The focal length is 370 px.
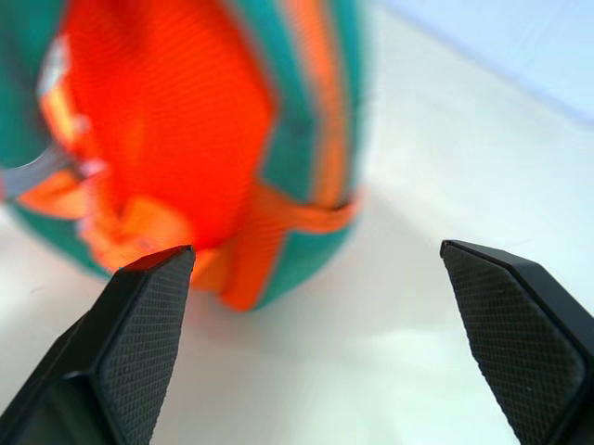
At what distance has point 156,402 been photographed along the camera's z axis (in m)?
0.076

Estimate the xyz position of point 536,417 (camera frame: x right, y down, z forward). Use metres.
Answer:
(0.045, 0.036, 0.067)

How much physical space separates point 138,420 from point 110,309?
0.070 ft

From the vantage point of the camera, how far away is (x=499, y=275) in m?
0.077

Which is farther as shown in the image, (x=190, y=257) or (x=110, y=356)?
(x=190, y=257)

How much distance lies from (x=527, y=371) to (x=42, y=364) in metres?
0.087

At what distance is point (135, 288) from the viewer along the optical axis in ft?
0.234

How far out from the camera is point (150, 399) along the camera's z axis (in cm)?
7.3

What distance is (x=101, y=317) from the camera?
6.6cm

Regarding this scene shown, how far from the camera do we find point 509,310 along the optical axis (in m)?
0.074

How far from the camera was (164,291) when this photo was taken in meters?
0.081

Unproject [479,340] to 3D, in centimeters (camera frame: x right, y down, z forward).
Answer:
(4.4, 2.8, 8.6)

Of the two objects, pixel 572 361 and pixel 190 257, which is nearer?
pixel 572 361

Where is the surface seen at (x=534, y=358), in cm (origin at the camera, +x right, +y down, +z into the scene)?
(4.5, 2.5, 6.7)

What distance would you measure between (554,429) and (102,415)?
77mm

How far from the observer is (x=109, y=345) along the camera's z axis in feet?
0.198

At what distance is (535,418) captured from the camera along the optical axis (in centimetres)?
6.6
